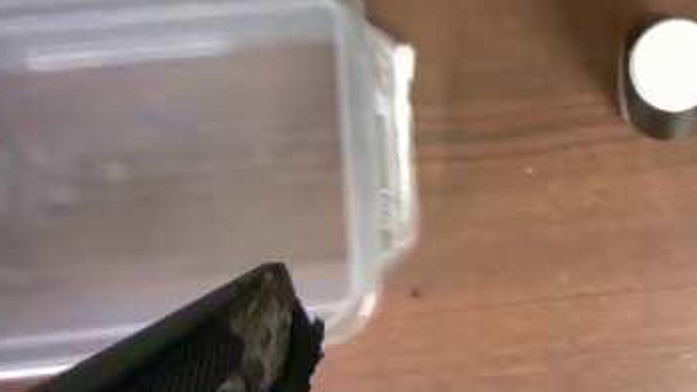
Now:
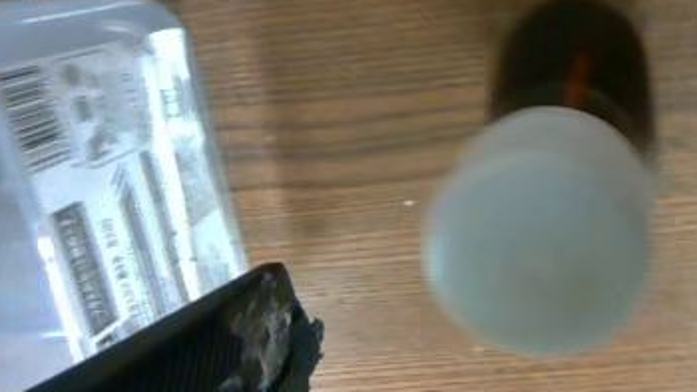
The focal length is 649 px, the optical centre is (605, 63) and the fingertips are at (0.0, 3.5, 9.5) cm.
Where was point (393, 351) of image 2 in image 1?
[505, 281]
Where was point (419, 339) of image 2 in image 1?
[524, 272]
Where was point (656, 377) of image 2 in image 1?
[685, 298]
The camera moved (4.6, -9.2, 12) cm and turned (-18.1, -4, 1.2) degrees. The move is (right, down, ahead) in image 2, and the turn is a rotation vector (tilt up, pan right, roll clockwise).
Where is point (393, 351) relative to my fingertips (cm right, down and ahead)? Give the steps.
Same point in image 1: (505, 281)
Lens distortion: small
Without the rotation = (505, 281) rotated by (18.1, 4, -1.2) degrees = (558, 69)
Disparity in y = 69 - 351 = -282 px
Pixels from centre = 69 - 63 = 6 px
Depth = (focal length · move down - pixels from centre · move ahead) / disparity = (649 · (-9.2) - 6 · 12) / (-282) = (-5970.8 - 72) / (-282) = -6042.8 / (-282) = 21.4 cm
Right of the camera ≈ -7.1 cm
Down from the camera ≈ 9.6 cm
Offset = (right, down, depth) - fingertips = (-7.1, 9.6, 21.4) - (0.0, 3.5, 9.5) = (-7.1, 6.1, 11.9) cm
Between the fingers? no
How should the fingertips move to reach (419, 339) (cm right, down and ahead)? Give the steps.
Same point in image 1: (524, 272)
Lens distortion: small
Without the rotation = (524, 272) rotated by (18.1, 4, -1.2) degrees = (575, 61)
Disparity in y = 61 - 339 = -278 px
Pixels from centre = 61 - 63 = -2 px
Depth = (focal length · move down - pixels from centre · move ahead) / disparity = (649 · (-9.2) - (-2) · 12) / (-278) = (-5970.8 - (-24)) / (-278) = -5946.8 / (-278) = 21.4 cm
Right of the camera = (x - centre x) · depth / focal length = (419 - 605) · 21.4 / 649 = -6.1 cm
Down from the camera = (y - centre y) · depth / focal length = (339 - 63) · 21.4 / 649 = 9.1 cm
Offset = (right, down, depth) - fingertips = (-6.1, 9.1, 21.4) - (0.0, 3.5, 9.5) = (-6.1, 5.6, 11.9) cm
Between the fingers? no
